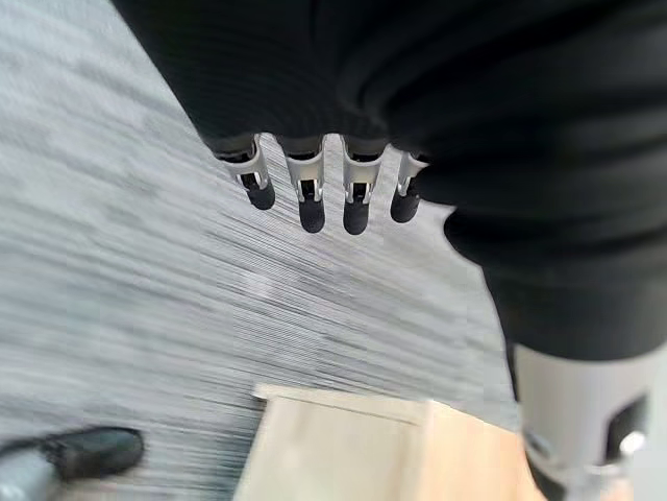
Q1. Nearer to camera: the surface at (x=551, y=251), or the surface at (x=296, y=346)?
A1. surface at (x=551, y=251)

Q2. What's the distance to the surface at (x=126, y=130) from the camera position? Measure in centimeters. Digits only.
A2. 50.7

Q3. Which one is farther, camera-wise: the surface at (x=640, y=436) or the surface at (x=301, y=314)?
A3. surface at (x=301, y=314)

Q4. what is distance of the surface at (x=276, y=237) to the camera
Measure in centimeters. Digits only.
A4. 61.5

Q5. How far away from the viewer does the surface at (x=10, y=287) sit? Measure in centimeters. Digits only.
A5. 41.2

